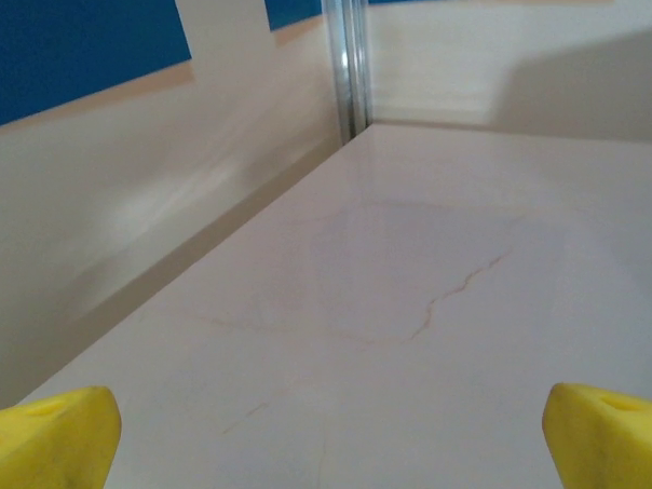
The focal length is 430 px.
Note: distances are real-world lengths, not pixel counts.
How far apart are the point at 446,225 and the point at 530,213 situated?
6.5cm

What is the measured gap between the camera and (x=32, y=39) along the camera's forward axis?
253 millimetres

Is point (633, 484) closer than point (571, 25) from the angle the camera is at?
Yes

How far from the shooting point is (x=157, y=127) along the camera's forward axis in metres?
0.339

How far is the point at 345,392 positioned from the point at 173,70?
0.928 feet

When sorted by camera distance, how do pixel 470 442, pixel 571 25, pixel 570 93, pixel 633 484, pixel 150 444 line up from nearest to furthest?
pixel 633 484 → pixel 470 442 → pixel 150 444 → pixel 571 25 → pixel 570 93

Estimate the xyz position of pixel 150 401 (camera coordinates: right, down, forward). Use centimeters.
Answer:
(-9.5, 8.5, 22.7)

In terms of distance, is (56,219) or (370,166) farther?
(370,166)

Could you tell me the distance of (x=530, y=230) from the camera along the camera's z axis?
0.306 m

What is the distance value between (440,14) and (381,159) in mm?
178

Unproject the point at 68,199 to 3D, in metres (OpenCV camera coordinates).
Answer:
(-0.178, -0.031, 0.291)

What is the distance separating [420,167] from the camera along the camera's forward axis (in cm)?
41.7

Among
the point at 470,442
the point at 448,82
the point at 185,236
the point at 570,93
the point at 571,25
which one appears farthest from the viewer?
the point at 448,82

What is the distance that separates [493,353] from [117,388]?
20.8 cm

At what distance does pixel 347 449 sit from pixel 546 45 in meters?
0.438

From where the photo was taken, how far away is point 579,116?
44.7cm

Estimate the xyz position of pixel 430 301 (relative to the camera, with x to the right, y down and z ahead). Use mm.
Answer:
(64, 35, 260)

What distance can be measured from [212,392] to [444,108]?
432 millimetres

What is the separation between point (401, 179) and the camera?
0.402 meters

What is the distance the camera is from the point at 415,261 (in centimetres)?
29.5

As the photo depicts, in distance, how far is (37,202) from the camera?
27.5cm

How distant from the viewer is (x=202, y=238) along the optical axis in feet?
1.319

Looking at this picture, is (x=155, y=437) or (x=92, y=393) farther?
(x=155, y=437)
